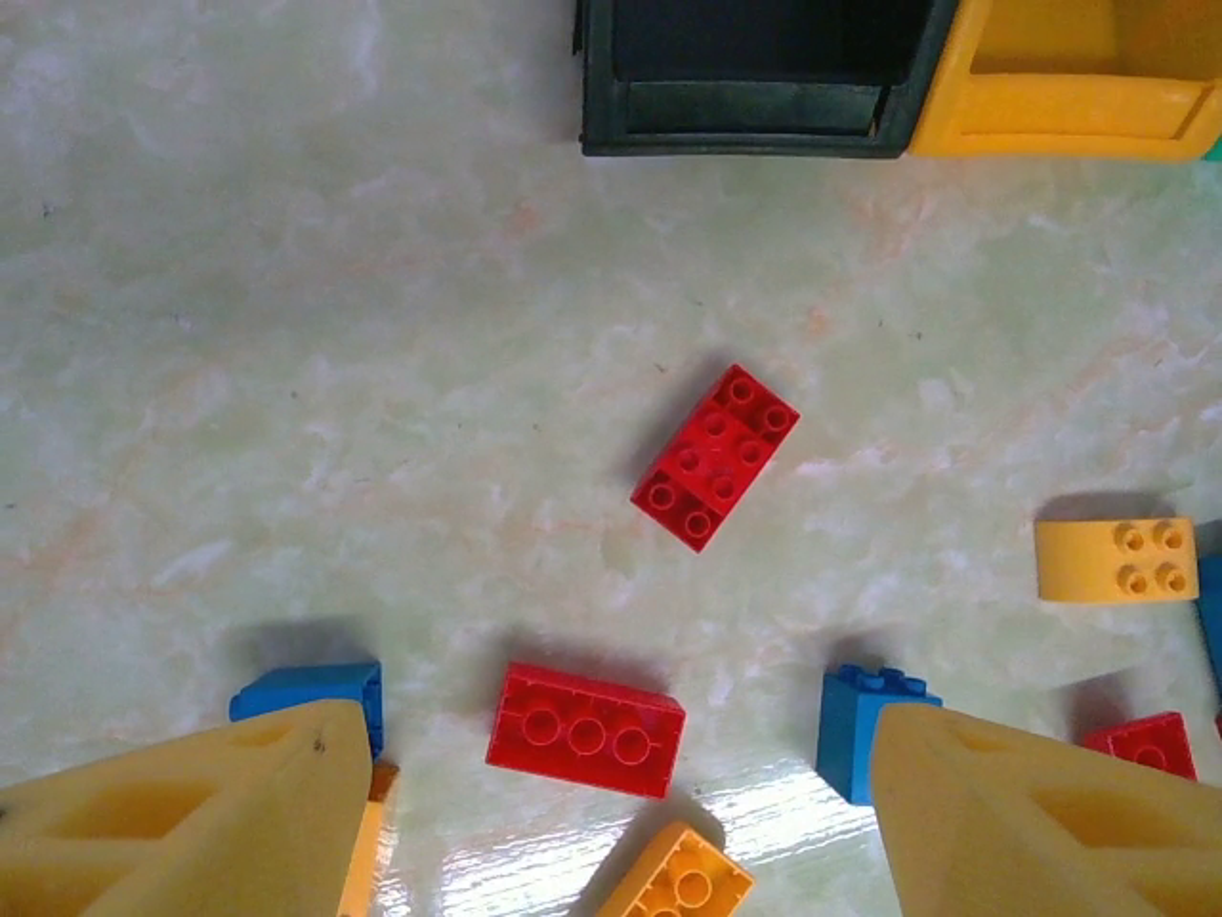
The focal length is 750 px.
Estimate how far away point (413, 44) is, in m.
0.29
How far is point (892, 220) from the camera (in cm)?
30.4
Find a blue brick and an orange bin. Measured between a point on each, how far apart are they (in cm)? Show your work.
Blue brick: at (854, 696), depth ~ 26.2 cm
Orange bin: at (1041, 77), depth ~ 26.4 cm
Difference across the image ~ 22.9 cm
Depth difference = 26.4 - 26.2 = 0.2 cm
Straight-line distance = sqrt(difference across the image**2 + depth difference**2) = sqrt(22.9**2 + 0.2**2) = 22.9 cm
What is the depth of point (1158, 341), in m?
0.31
